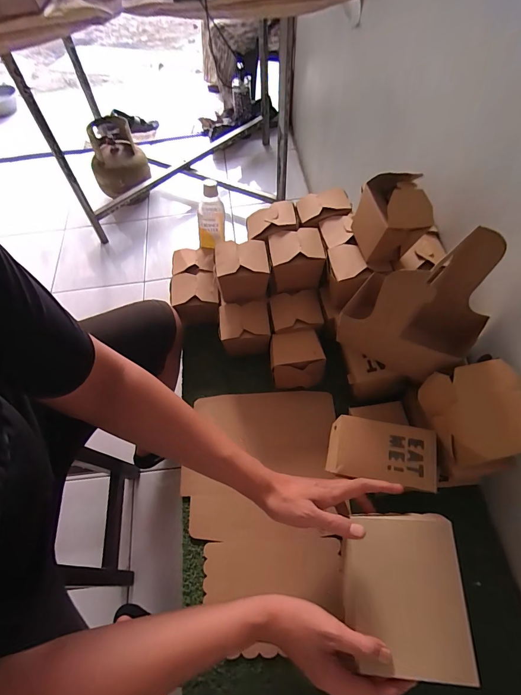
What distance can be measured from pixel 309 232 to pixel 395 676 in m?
0.67

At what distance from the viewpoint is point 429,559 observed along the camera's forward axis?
0.39 metres

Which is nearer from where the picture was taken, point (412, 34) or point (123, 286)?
point (412, 34)

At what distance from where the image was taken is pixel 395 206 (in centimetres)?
55.2

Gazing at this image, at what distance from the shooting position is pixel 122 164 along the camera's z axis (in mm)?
1621

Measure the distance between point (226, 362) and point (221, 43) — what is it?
2101 millimetres

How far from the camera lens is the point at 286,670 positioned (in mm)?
435

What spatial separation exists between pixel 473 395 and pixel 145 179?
65.49 inches

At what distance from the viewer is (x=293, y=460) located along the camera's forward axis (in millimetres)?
608

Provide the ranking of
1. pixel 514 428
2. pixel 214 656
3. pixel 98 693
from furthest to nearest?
pixel 514 428, pixel 214 656, pixel 98 693

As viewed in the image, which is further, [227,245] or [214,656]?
[227,245]

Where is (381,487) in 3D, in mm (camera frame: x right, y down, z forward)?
(161, 190, 440)

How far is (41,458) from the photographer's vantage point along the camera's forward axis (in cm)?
44.9

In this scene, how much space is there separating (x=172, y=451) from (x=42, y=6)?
1226 millimetres

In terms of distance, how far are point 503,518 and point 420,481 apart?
147 millimetres

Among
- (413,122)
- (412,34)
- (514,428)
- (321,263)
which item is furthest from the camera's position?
(413,122)

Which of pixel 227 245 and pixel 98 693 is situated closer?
pixel 98 693

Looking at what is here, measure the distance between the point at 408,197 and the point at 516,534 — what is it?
52.7cm

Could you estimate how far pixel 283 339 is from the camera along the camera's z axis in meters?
0.68

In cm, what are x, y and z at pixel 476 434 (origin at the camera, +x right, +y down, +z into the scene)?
(28.5, 11.8, 44.8)

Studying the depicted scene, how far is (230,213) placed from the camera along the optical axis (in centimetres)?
176.1

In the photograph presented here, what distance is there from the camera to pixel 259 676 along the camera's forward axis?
0.43 meters

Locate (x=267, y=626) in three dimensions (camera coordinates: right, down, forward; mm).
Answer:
(8, 316, 348)
